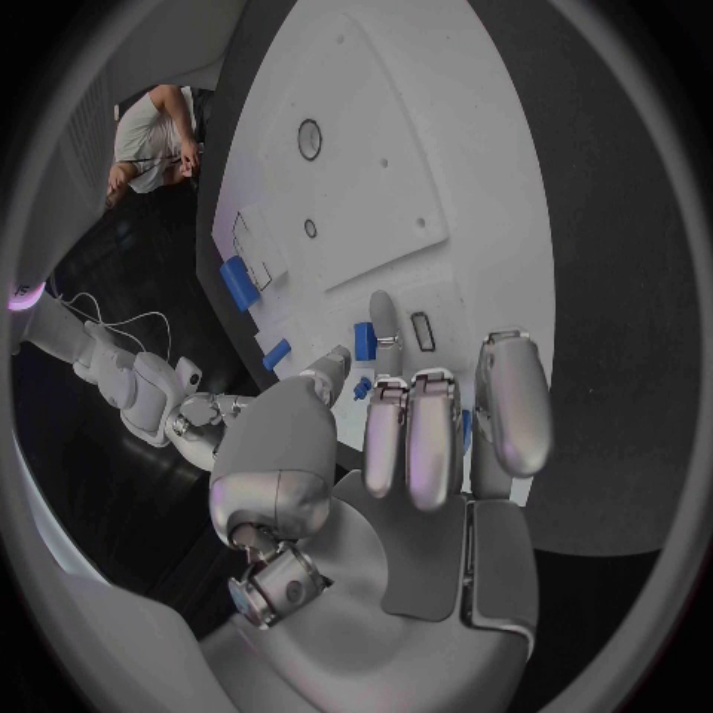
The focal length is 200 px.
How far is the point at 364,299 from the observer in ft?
0.446

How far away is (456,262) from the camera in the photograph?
93mm

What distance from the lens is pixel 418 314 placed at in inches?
4.51

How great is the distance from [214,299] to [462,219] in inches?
22.30

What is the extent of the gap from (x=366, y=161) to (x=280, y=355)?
0.189m

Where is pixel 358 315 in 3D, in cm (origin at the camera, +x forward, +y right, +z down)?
(14.6, -0.1, -2.5)

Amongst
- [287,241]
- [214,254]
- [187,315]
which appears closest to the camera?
[287,241]

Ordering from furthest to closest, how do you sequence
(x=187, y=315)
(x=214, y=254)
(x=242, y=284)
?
(x=187, y=315) → (x=214, y=254) → (x=242, y=284)

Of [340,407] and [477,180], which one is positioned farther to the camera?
[340,407]

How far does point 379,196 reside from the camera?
0.299 ft

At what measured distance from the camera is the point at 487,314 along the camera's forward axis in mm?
95

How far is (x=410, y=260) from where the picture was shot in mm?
109

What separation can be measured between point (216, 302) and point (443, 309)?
21.84 inches

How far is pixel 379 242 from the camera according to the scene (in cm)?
10.6

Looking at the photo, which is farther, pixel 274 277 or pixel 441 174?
pixel 274 277

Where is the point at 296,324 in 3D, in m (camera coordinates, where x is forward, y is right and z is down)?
(0.218, -0.071, -0.030)

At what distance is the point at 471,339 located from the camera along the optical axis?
4.29 inches

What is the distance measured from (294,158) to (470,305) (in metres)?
0.130

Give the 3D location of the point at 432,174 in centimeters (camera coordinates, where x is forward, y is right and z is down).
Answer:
(7.6, 3.4, -6.8)

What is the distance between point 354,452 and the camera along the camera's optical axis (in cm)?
35.3

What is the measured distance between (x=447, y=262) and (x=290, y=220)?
114 millimetres

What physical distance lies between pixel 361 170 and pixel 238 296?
205 millimetres

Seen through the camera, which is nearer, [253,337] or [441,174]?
[441,174]
